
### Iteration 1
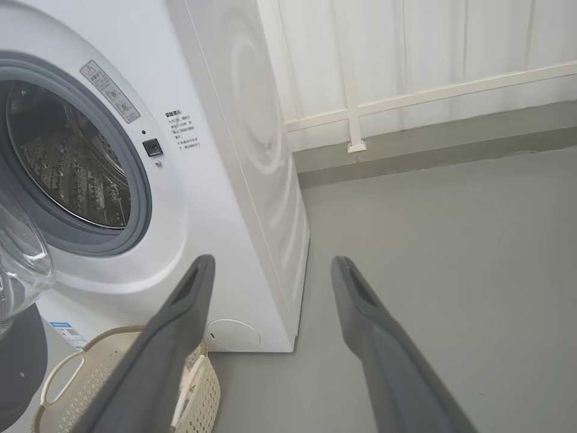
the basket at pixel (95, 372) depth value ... 52.7 cm
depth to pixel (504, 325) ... 52.4 cm
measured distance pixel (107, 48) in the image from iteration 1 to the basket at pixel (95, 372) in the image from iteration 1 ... 56.2 cm

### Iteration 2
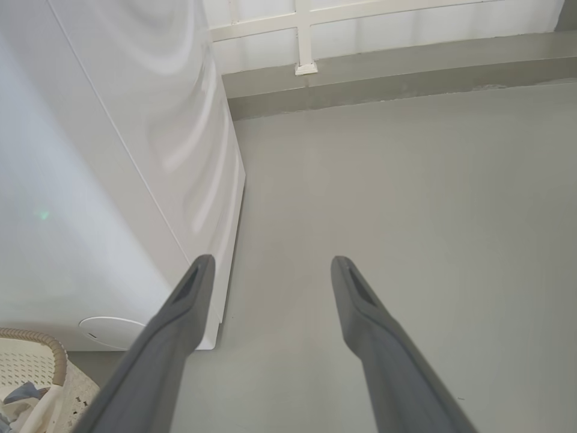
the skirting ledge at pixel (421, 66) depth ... 83.2 cm
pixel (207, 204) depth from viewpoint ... 39.6 cm
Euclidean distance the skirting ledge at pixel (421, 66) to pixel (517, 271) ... 63.4 cm
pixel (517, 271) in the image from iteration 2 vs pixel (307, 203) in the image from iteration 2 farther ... pixel (307, 203) in the image from iteration 2
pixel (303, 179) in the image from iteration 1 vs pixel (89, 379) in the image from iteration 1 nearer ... pixel (89, 379) in the image from iteration 1
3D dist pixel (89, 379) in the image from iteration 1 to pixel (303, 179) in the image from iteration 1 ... 84.5 cm
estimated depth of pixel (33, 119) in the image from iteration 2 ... 14.9 cm
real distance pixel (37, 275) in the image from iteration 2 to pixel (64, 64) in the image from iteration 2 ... 20.5 cm
